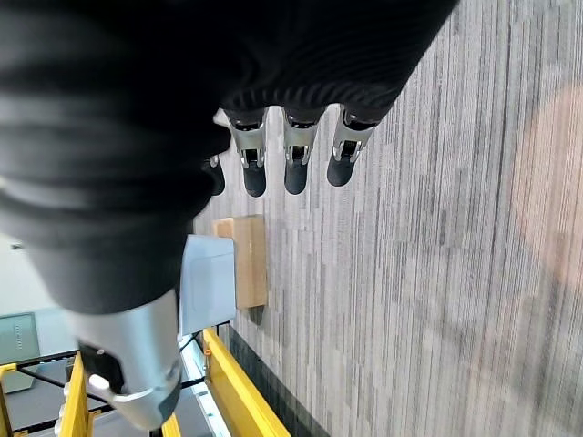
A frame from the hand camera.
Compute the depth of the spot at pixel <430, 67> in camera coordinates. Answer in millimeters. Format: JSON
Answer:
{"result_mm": 509}
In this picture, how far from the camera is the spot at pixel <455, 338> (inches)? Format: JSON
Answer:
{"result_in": 20.8}
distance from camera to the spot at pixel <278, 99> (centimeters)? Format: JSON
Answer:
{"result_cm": 7.7}
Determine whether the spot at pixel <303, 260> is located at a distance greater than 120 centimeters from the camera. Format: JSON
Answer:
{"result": false}
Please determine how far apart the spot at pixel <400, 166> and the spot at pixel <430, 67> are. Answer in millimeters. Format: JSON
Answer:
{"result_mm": 176}
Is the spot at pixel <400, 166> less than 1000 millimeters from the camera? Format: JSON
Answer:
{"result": true}
